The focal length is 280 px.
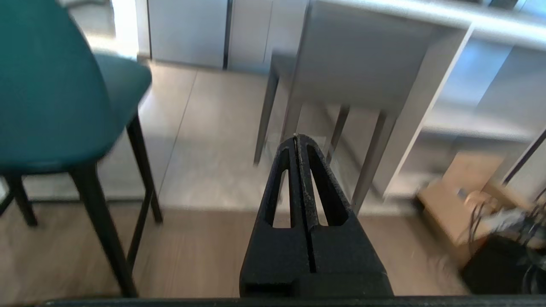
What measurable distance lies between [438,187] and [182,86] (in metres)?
1.804

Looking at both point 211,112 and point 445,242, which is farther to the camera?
point 211,112

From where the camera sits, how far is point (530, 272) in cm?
81.8

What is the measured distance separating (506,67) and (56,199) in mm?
1931

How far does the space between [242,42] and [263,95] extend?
66.2 centimetres

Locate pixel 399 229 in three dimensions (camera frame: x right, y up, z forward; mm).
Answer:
(555, -339, 1227)

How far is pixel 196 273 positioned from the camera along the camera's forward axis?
0.898m

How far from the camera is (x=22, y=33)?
11.39 inches

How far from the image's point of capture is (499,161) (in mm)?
1220

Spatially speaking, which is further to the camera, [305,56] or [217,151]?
[217,151]

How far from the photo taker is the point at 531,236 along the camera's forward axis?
34.54 inches

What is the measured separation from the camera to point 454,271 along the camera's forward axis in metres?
1.092

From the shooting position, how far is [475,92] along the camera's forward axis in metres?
1.391

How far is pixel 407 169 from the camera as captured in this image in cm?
142.2

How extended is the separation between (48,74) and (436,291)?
124.9 cm

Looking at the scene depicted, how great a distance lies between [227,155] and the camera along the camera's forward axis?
146.5cm

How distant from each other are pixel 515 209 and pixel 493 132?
0.314 metres

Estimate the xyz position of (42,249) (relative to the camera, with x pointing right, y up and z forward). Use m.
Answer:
(-0.742, -0.307, 0.869)

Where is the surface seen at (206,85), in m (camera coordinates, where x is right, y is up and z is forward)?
(-0.550, 0.551, 2.210)

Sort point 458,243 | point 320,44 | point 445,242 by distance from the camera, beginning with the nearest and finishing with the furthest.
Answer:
point 320,44 → point 458,243 → point 445,242

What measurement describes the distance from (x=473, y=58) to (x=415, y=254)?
0.944 m

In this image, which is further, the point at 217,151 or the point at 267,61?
the point at 267,61

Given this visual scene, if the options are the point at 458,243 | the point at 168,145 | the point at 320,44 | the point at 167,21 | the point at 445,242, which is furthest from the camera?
the point at 167,21
